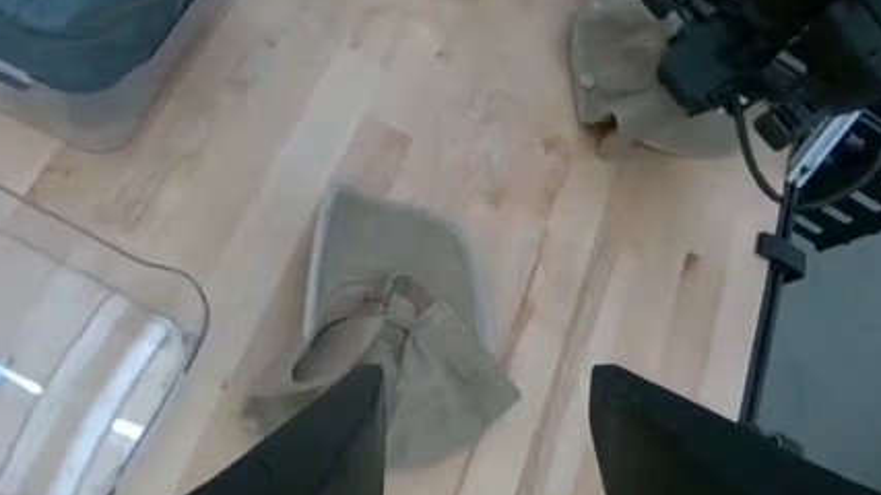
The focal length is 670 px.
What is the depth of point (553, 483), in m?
0.53
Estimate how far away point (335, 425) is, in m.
0.08
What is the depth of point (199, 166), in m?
0.52
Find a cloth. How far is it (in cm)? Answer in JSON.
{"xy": [622, 36], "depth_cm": 64.6}
